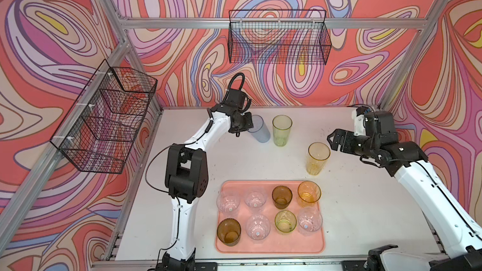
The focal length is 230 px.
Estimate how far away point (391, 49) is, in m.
1.02
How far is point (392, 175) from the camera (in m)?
0.54
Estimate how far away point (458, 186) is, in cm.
78.9
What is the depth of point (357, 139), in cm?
67.8
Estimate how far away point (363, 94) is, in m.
1.23
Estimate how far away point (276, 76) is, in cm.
114.0
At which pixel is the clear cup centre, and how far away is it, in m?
(310, 221), 0.853 m
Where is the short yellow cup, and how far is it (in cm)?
(309, 193), 91.7 cm
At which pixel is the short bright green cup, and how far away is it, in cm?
(285, 218), 84.6 cm
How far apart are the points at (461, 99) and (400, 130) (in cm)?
36.1
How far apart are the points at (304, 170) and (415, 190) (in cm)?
53.0
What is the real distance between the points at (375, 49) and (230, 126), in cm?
74.8
